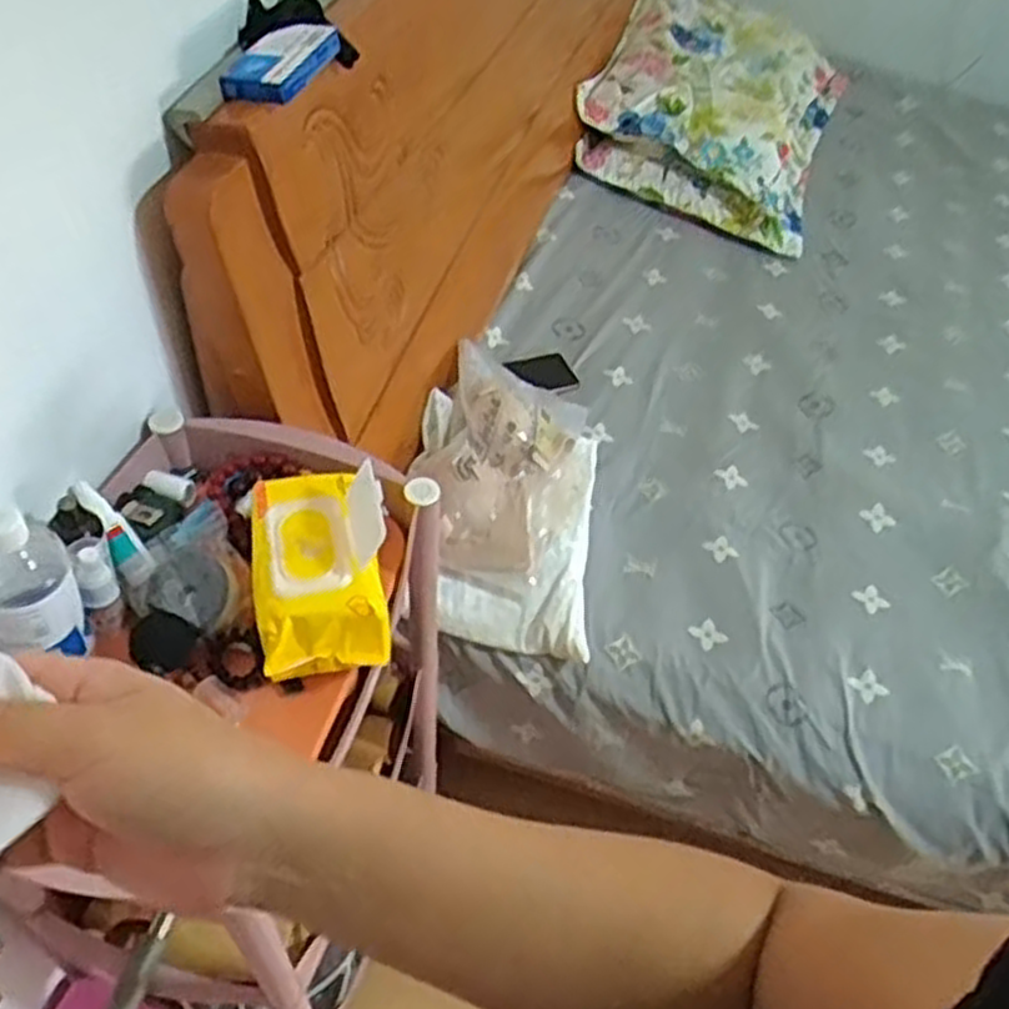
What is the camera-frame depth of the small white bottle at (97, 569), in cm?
76.3
